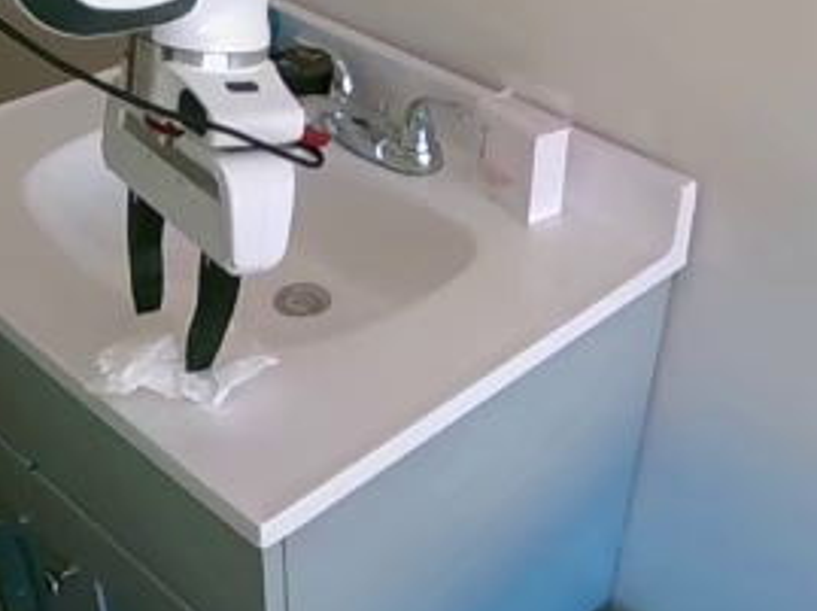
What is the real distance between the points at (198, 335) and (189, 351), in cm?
1.6
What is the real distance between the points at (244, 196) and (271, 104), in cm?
5.9
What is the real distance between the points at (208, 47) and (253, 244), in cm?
12.2
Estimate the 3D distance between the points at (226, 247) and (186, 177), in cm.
6.4
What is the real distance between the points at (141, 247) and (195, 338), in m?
0.095
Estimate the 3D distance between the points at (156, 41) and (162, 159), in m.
0.090
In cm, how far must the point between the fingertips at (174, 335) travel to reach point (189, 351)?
4.7
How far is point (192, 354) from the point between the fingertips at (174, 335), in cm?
5.1
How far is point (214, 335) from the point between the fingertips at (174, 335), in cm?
5.6
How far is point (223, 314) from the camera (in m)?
0.797
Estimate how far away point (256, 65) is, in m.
0.747
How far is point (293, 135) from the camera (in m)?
0.730
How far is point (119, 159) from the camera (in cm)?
83.6
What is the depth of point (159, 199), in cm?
79.5
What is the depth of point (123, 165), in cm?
83.3
